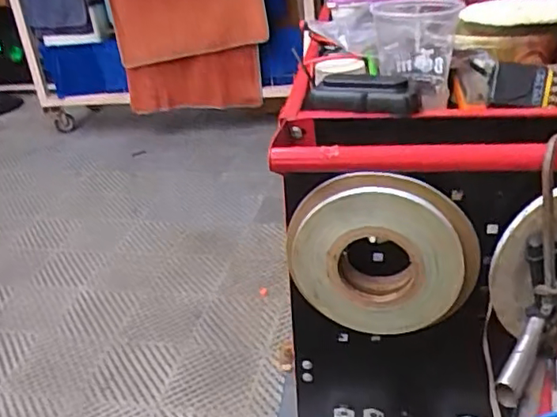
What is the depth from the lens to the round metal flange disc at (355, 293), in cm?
58.7
